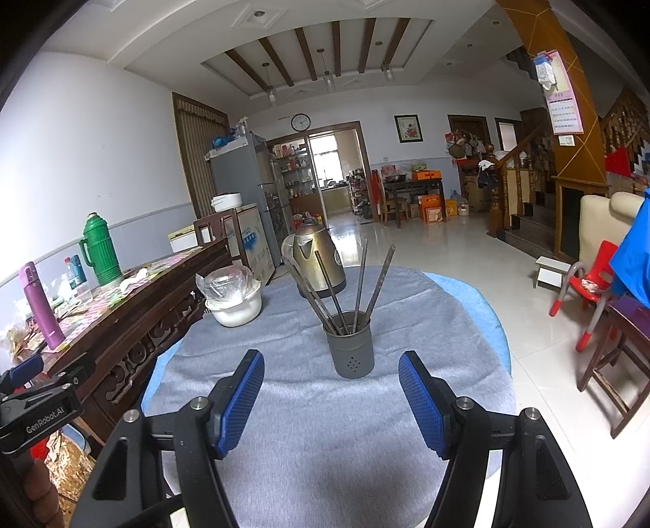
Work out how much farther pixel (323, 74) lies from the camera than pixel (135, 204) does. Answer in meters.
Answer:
1.33
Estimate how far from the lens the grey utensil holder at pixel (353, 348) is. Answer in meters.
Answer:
0.39
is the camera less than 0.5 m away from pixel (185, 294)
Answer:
nope
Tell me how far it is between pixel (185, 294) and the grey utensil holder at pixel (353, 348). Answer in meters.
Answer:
0.66
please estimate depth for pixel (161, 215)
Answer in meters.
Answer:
1.82
